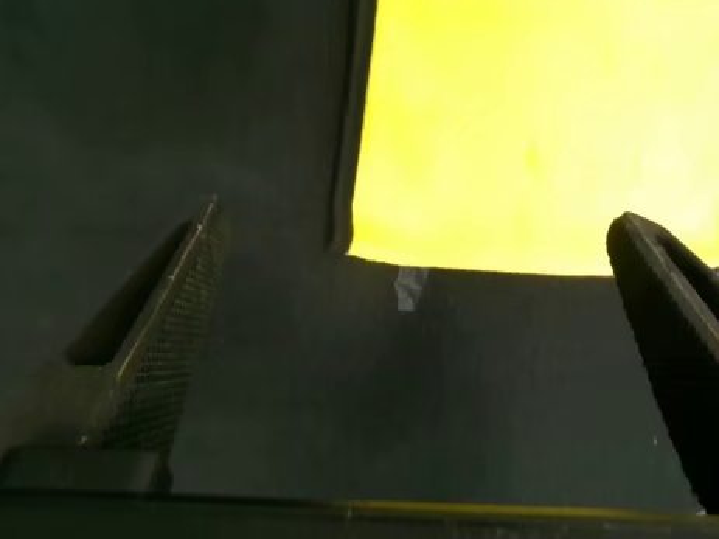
Is the yellow towel at <544, 118> nearer to the point the photo was taken from than the spot at <656, 281>?
Answer:
no
Distance from camera: which is greater, the spot at <320, 215> or the spot at <545, 190>?
Answer:
the spot at <545, 190>
11 cm — is the spot at <441, 253> closer than that to the camera?
Answer:
no
What's the straight distance from the spot at <404, 423> over to the yellow towel at <544, 118> in centimeters?
Answer:
roughly 18.4 cm
What's the range from the camera to the spot at <668, 291> in centimeters?
Answer:
roughly 9.1 cm
Please verify whether the lens is less than 20 cm from the spot at <404, 423>.
Answer:
no
